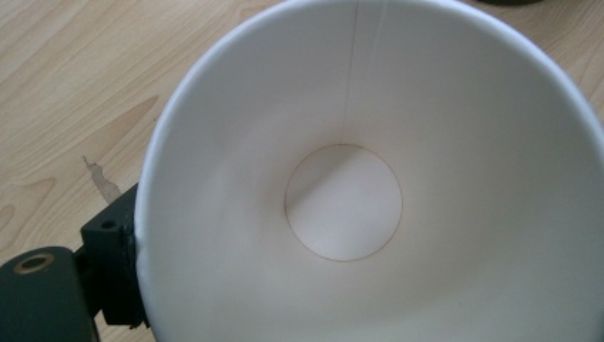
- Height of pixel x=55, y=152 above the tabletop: 0 inches
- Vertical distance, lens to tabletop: 7 inches
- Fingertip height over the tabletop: 2 inches
